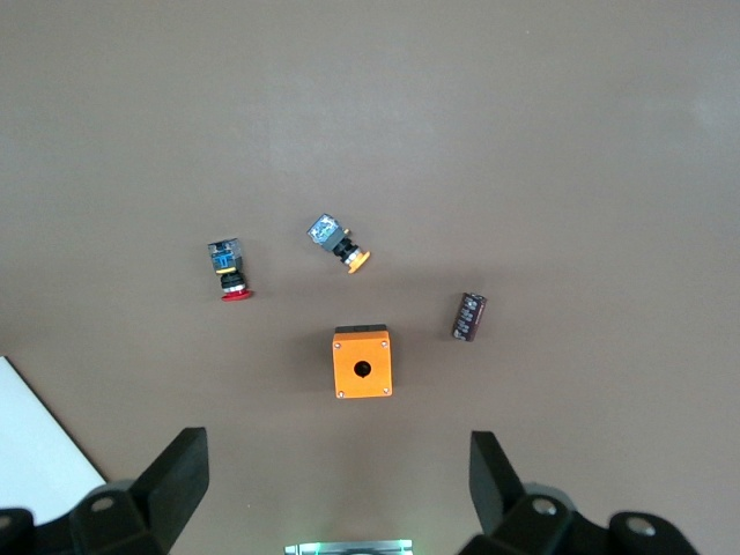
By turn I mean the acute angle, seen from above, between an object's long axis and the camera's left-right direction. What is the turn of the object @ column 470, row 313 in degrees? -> 73
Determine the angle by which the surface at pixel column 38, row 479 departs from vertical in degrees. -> 2
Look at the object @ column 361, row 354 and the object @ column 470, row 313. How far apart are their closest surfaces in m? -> 0.088
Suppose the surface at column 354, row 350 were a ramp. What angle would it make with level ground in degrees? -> 6
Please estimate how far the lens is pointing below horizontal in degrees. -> 79
